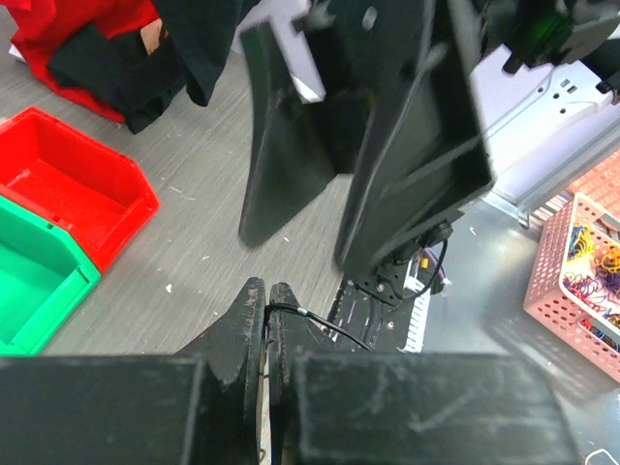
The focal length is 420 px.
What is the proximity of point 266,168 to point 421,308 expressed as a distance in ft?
1.54

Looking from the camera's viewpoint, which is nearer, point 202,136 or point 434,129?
point 434,129

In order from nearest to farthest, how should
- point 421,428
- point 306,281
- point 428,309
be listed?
1. point 421,428
2. point 306,281
3. point 428,309

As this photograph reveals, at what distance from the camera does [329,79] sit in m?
0.23

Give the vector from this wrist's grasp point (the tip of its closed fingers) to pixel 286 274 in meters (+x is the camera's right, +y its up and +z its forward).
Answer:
(-0.017, -0.038, 0.419)

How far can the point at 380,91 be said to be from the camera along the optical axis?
0.17 m

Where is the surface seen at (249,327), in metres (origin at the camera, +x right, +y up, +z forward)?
(-0.014, -0.022, 0.095)

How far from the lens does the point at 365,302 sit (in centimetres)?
59.4

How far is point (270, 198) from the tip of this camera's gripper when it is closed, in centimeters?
9.1

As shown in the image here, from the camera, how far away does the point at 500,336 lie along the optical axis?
26.02 inches

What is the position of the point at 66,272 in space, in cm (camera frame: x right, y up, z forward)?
(-26.4, -4.4, 42.9)

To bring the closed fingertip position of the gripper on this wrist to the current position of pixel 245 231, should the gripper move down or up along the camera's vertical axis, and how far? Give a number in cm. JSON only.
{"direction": "up", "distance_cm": 2.0}

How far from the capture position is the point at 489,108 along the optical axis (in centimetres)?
78.2

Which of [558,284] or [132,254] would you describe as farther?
[558,284]

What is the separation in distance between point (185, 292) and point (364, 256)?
371mm

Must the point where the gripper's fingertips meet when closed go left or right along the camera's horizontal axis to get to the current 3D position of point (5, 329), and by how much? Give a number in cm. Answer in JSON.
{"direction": "left", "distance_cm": 28.7}

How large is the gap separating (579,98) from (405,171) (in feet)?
1.28

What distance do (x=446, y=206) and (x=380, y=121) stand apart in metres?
0.05

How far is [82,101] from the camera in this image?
0.58 metres

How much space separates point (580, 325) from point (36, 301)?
74.7cm

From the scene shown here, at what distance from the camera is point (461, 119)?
177 millimetres

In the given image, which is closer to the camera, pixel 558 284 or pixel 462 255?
pixel 558 284

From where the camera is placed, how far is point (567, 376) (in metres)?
0.67

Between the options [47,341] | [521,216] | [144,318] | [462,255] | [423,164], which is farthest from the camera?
[521,216]

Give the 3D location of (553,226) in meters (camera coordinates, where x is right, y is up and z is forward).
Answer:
(0.461, 0.012, 0.837)

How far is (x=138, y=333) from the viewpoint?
442mm
